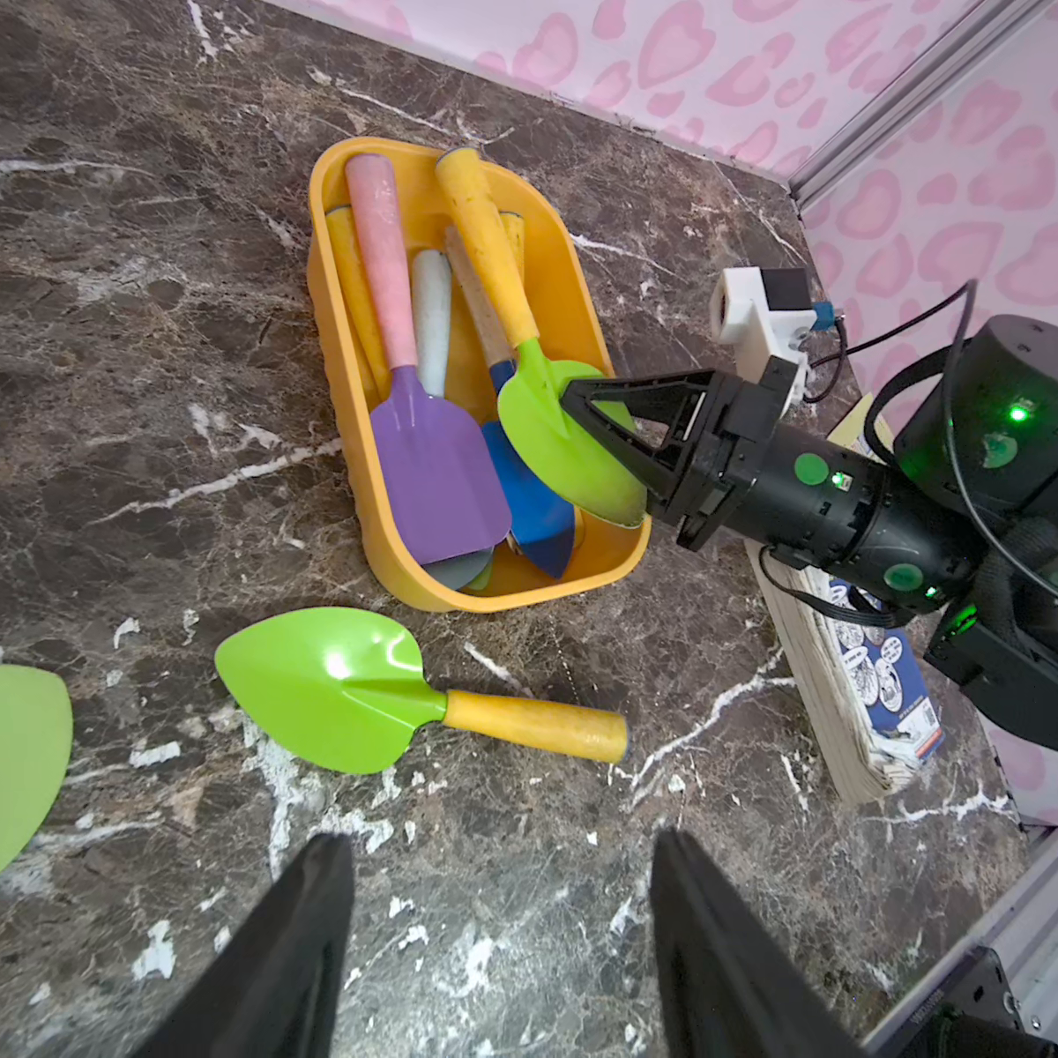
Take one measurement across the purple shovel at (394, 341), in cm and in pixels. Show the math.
Real size ≈ 17.2 cm
Edges: (355, 225), (465, 554)
Size in the image = sqrt((465 - 355)^2 + (554 - 225)^2) = 347 px
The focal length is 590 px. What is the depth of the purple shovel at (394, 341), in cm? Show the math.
Depth = focal length * real size / size in the image = 590 * 17.2 / 347 = 29.2 cm
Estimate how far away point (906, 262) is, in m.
0.682
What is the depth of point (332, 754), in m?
0.277
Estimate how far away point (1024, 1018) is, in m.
0.474
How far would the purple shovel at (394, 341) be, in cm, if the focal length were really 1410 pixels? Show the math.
Depth = focal length * real size / size in the image = 1410 * 17.2 / 347 = 69.9 cm
